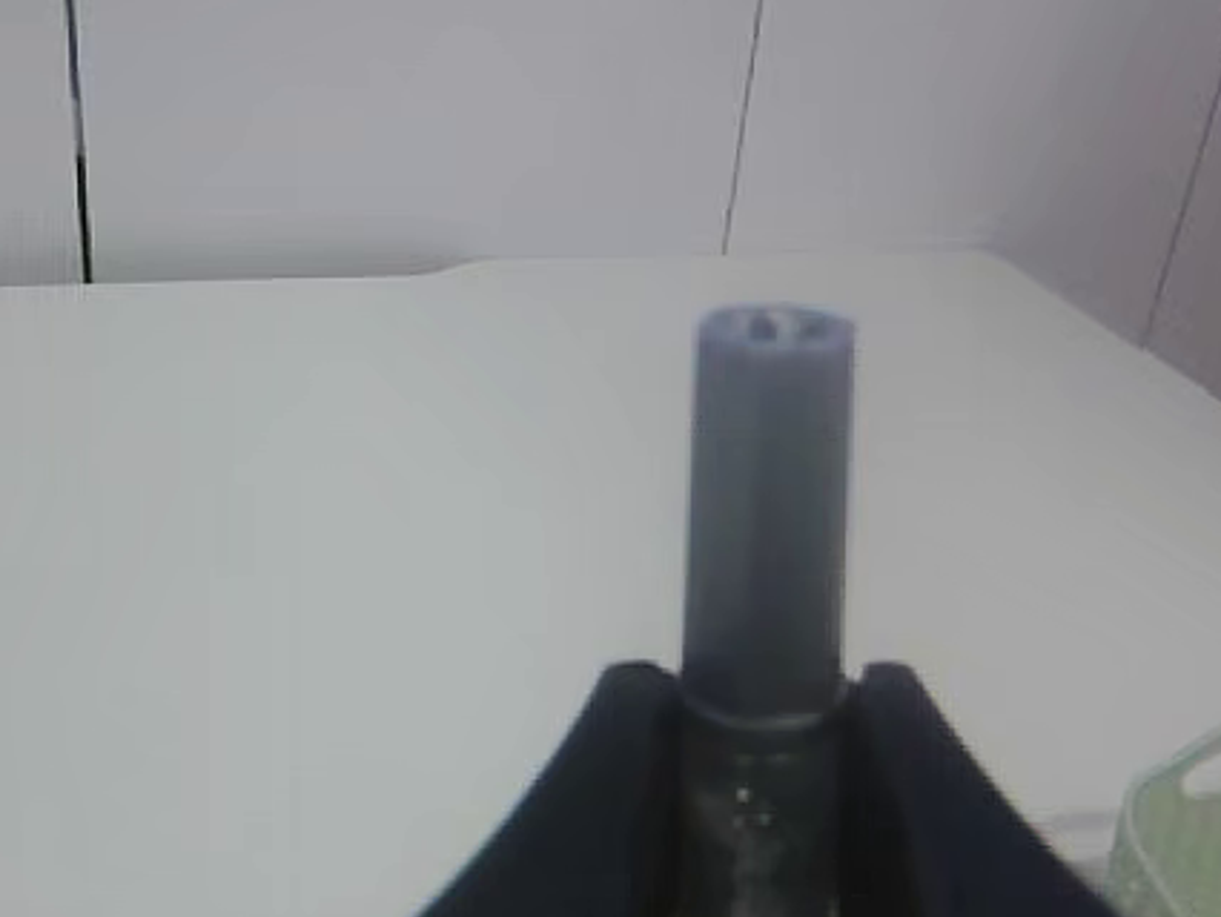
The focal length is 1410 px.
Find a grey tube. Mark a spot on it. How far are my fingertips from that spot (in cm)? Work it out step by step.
Where the fingertips would meet: pixel (758, 762), depth ≈ 12.0 cm
Grey tube: pixel (772, 394), depth ≈ 9.8 cm
Forward = object depth - fingertip depth = 9.8 - 12.0 = -2.2 cm
Right of the fingertips ≈ 0.1 cm
Down from the fingertips ≈ -3.2 cm
Distance = √(forward² + right² + down²) = √((-2.2)² + 0.1² + (-3.2)²) = 3.9 cm
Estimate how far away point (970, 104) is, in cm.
100.6
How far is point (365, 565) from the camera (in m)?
0.586
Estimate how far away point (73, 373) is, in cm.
69.3
